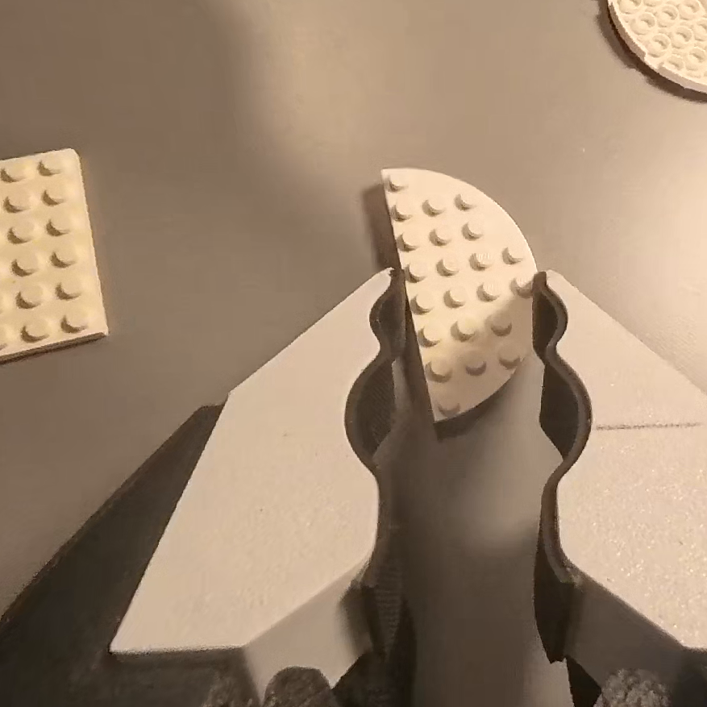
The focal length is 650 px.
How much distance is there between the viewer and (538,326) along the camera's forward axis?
12.3cm

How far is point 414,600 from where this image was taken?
13.8cm

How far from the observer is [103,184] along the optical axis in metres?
0.170

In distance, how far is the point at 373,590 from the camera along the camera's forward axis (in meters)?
0.073

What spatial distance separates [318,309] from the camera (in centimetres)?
15.8

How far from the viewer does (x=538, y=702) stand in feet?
0.429

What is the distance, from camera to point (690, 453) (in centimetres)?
7.9
